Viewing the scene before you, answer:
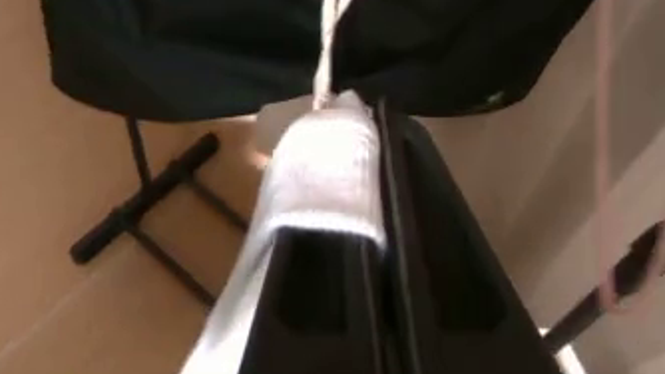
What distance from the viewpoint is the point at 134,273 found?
4.435ft

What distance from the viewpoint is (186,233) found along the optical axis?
142.9 centimetres

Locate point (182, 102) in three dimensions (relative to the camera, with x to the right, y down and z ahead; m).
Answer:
(-0.140, -0.079, 0.599)

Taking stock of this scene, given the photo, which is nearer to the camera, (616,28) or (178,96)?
(178,96)

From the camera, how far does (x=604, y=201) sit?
948 mm

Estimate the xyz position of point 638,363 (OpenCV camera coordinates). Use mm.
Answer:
(552, 318, 1201)

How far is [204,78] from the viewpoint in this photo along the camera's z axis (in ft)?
1.900

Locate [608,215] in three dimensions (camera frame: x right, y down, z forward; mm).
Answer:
(411, 42, 983)

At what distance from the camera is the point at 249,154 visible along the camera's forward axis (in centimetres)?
155.2

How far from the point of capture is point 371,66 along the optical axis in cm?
63.1

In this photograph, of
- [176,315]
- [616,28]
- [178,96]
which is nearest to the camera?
[178,96]

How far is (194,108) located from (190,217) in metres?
0.880

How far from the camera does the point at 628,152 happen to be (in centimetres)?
87.5

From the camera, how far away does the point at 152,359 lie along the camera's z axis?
1.262 meters

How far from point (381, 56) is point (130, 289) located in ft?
2.997

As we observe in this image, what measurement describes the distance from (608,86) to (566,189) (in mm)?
220

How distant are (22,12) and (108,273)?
83.1cm

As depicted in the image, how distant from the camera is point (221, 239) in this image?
1.433 m

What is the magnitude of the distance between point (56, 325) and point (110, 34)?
0.916 metres

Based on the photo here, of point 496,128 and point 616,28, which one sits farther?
point 496,128

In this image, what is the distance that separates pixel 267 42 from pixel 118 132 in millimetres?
1071

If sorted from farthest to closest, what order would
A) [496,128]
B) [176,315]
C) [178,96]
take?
[176,315] > [496,128] > [178,96]
